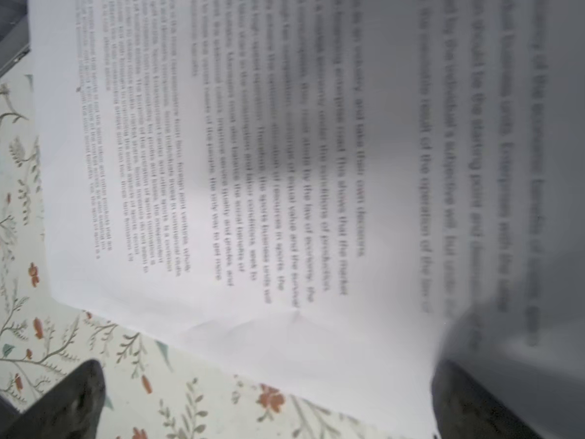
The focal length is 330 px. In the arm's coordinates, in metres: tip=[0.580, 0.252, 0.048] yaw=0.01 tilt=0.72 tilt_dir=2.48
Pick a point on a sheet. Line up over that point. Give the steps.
Sheet: at (379, 120)
Where the gripper would land: (315, 335)
Gap right in the image ~ 0.024 m
Gap up in the image ~ 0.071 m
Image right, in the arm's axes = (cos(yaw), sin(yaw)) = (cos(0.01), sin(0.01)) = (1.000, 0.010)
Image up, in the arm's axes = (-sin(yaw), cos(yaw)) = (-0.010, 1.000)
Move = gap right * image right + gap up * image up = 0.024 * (1.000, 0.010) + 0.071 * (-0.010, 1.000) = (0.023, 0.071) m
Goal = tip + move = (0.580, 0.252) + (0.023, 0.071) = (0.603, 0.323) m
Distance to move = sqrt(0.023**2 + 0.071**2) = 0.075 m
Already lined up (within 0.02 m)? 0.075 >= 0.02, so no
